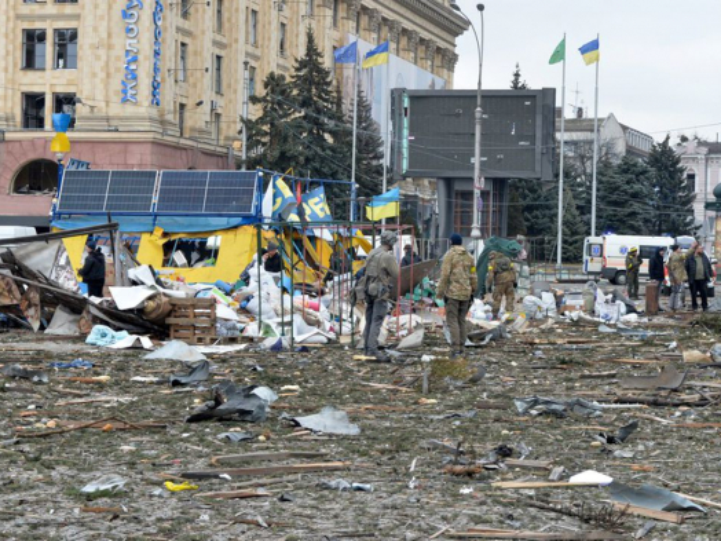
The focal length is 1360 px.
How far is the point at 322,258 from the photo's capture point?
3674cm

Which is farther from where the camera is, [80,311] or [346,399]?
[80,311]

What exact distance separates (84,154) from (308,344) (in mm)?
38748

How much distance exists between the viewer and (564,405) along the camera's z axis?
13.0 metres

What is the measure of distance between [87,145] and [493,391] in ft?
149

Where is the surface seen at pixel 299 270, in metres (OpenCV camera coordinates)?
(-1.37, 0.00, 30.51)

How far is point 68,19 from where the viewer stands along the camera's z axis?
5863cm

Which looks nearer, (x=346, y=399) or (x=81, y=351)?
(x=346, y=399)

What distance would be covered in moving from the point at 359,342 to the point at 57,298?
17.5 feet

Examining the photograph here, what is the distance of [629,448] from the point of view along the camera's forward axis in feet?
34.7

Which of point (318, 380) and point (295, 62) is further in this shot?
point (295, 62)

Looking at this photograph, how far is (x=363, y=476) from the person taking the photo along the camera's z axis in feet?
30.1

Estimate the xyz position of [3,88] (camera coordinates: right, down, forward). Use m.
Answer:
(-15.52, -7.90, 59.59)

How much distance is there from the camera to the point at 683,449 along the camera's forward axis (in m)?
10.5

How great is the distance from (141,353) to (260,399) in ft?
24.6

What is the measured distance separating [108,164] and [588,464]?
49670 millimetres

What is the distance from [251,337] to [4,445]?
38.1 ft

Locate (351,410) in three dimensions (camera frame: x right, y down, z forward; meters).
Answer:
(-0.08, 1.32, 12.85)

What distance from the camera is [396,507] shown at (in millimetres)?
8115

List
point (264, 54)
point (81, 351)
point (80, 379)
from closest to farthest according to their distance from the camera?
point (80, 379)
point (81, 351)
point (264, 54)

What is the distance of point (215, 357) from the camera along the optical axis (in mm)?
18986

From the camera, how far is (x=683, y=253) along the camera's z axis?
32855 mm

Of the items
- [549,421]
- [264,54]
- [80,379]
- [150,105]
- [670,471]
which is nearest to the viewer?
[670,471]
